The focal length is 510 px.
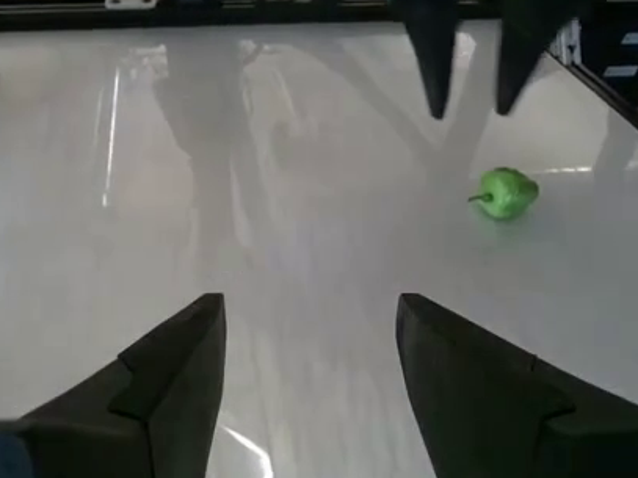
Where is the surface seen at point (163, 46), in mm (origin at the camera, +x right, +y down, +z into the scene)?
(-148, -183, 467)

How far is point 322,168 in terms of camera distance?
0.361m

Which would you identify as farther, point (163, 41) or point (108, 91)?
point (163, 41)

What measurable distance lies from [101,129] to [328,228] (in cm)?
19.1

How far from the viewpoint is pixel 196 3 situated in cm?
49.4

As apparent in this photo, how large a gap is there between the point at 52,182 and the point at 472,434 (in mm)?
323

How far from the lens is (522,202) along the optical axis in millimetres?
336

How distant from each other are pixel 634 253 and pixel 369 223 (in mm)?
167

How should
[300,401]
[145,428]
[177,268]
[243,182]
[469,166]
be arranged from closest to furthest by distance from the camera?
[145,428], [300,401], [177,268], [243,182], [469,166]

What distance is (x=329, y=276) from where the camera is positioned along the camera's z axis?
0.962 feet

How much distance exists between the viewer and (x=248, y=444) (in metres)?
0.222

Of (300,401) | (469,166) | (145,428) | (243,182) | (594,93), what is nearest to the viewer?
(145,428)

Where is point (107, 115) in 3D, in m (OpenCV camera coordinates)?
(-0.165, -0.097, 0.381)

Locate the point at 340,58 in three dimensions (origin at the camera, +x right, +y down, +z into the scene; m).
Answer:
(0.020, -0.171, 0.482)

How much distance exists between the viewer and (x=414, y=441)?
23.2 centimetres

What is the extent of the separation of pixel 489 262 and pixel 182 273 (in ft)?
0.599

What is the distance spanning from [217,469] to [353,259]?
140 millimetres

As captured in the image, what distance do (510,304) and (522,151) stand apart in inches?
6.24

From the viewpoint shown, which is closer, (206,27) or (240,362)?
(240,362)

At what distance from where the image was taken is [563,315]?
0.963 feet

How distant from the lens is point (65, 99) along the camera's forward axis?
38.9 centimetres

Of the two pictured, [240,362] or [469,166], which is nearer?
[240,362]

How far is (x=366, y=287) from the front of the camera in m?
0.291
